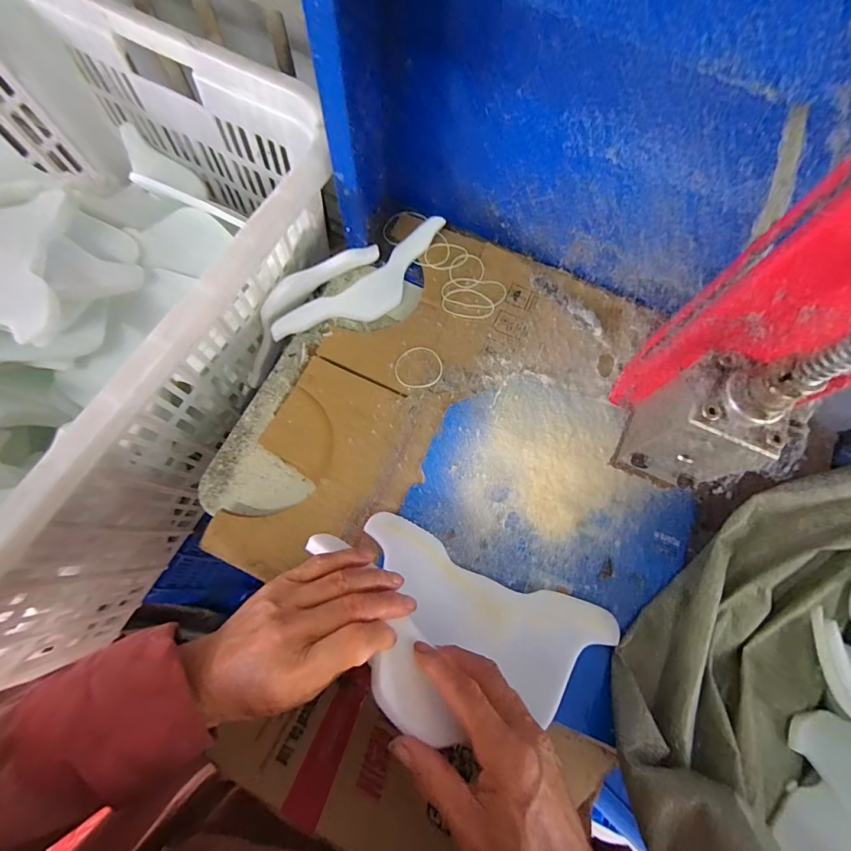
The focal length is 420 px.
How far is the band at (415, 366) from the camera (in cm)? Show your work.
Endpoints: (393, 368), (443, 368)
True span ≈ 6.0 cm
Span in the image = 443 - 393 = 50 px
Depth = focal length · true span / span in the image = 420 · 6.0 / 50 = 50.4 cm
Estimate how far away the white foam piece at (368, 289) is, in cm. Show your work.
Endpoints: (272, 338), (445, 222)
True span ≈ 26.3 cm
Span in the image = √((445 - 272)² + (338 - 222)²) = 208 px
Depth = focal length · true span / span in the image = 420 · 26.3 / 208 = 53.1 cm
